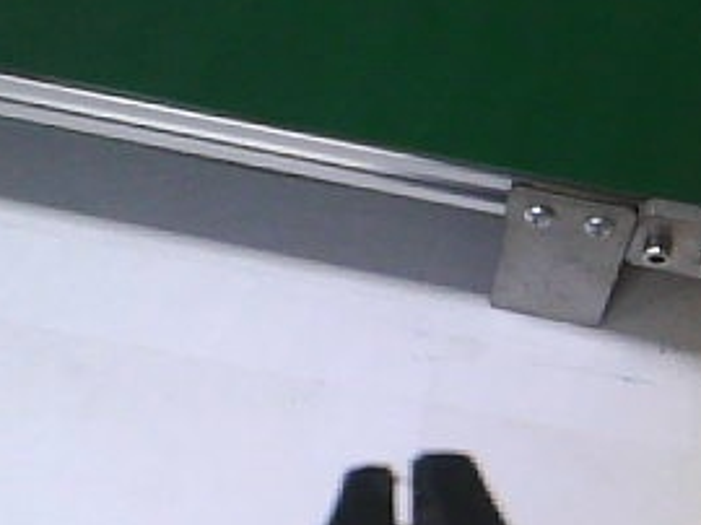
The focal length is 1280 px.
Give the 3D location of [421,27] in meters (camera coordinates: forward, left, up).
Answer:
(0.344, -0.019, 0.064)

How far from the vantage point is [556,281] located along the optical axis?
1.173 ft

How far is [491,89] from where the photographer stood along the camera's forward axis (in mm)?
335

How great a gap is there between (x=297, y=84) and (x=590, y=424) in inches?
5.03

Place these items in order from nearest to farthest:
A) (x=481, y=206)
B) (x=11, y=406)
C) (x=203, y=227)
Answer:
(x=481, y=206) → (x=11, y=406) → (x=203, y=227)

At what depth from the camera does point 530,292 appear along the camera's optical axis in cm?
36.8

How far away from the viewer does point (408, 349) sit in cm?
37.7

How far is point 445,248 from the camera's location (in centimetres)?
39.1

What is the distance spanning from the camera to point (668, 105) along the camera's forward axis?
0.33m

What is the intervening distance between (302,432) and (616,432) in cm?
8.9

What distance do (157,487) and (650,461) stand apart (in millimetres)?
138

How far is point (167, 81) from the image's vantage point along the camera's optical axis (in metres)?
0.34

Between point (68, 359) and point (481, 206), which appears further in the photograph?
point (68, 359)

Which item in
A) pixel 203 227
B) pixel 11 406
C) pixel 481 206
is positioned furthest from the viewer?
pixel 203 227

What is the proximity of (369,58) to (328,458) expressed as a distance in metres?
0.11

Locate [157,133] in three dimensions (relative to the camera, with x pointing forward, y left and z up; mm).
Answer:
(338, 51, 34)

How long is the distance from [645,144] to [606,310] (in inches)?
2.76

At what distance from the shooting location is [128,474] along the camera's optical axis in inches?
14.18

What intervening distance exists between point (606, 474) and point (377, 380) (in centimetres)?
7.0

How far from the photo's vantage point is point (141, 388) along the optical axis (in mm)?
372

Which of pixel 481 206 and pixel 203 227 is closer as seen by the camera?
pixel 481 206

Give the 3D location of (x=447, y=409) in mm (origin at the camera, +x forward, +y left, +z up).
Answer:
(368, -28, -42)
